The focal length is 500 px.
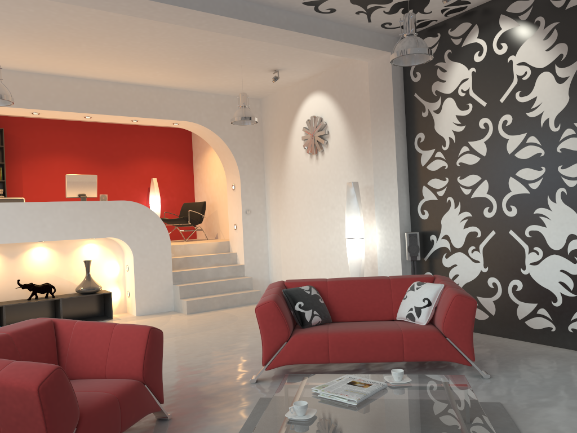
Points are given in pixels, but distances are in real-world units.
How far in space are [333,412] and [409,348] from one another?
1492 mm

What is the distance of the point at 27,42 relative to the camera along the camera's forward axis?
5.70 meters

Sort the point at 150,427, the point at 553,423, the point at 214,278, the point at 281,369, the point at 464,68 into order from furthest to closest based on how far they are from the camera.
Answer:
the point at 214,278 → the point at 464,68 → the point at 281,369 → the point at 150,427 → the point at 553,423

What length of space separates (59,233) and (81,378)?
4.19m

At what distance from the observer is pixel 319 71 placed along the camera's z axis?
7410 mm

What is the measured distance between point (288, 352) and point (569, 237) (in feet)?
9.21

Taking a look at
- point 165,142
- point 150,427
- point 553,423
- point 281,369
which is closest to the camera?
point 553,423

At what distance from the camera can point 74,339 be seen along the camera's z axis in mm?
3328

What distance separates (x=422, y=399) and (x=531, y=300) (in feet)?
8.89

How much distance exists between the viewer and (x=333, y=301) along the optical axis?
4676 millimetres

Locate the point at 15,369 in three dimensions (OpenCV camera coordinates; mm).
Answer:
(-1320, 737, 2416)

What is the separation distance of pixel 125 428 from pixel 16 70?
564 cm

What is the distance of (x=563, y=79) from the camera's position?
4607 mm

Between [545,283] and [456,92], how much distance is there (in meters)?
2.24

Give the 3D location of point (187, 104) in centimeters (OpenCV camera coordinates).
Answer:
(-163, -182, 808)

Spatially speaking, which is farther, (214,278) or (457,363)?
(214,278)

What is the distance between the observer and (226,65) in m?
6.88

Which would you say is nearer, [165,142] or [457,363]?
[457,363]

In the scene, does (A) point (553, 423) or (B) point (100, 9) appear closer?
(A) point (553, 423)

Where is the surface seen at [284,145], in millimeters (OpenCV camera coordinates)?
(-61, -1189, 8337)

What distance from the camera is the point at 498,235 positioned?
17.1 ft

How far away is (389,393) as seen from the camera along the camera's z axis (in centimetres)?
292

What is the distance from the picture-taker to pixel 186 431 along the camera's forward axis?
3235 mm
